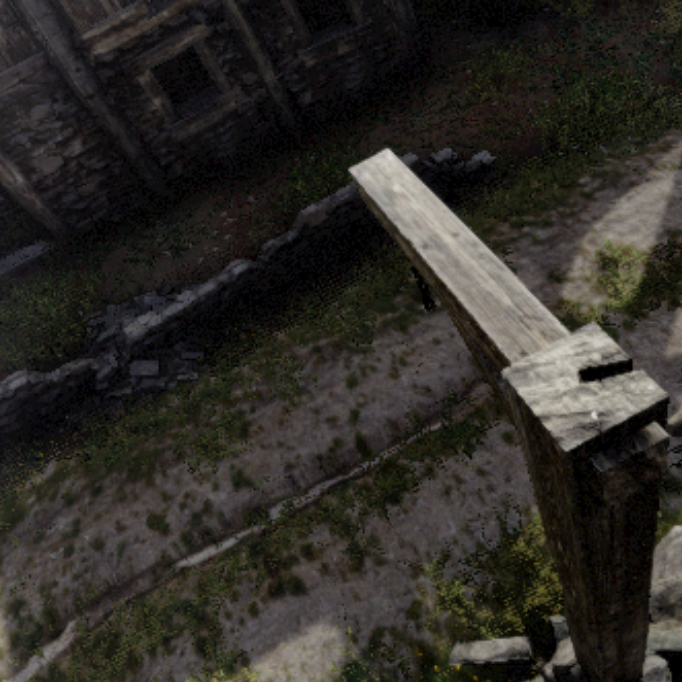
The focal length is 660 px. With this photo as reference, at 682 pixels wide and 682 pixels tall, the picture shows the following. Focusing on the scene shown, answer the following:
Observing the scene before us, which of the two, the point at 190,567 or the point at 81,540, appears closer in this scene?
the point at 190,567

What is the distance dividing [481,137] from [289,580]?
707cm

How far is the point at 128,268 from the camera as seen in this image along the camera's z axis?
10099 mm

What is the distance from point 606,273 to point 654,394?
6644 mm

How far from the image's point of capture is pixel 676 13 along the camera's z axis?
10.6 m

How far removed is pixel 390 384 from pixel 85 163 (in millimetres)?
6095

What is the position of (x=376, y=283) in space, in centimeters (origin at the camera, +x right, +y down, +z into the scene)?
(43, -74, 810)

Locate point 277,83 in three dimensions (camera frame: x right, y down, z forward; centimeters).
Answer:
(-104, -420, 1043)

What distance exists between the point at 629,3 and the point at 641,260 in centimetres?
605

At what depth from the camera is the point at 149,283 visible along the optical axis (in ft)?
32.1

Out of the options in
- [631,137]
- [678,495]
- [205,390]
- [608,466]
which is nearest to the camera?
[608,466]

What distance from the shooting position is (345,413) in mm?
7440

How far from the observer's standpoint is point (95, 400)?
8.45m

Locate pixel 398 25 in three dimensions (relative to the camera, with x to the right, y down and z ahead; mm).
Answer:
(962, -5322, 10759)

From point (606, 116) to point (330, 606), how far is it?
24.3 feet

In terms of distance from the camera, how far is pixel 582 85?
9462mm

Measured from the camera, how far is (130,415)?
8232 mm

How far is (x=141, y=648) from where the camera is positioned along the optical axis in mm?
6341

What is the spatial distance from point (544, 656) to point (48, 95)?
9218 millimetres

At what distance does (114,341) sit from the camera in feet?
29.0

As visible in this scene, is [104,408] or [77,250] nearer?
[104,408]

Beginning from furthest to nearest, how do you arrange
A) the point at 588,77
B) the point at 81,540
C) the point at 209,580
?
the point at 588,77, the point at 81,540, the point at 209,580

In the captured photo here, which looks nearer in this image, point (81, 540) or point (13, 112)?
point (81, 540)
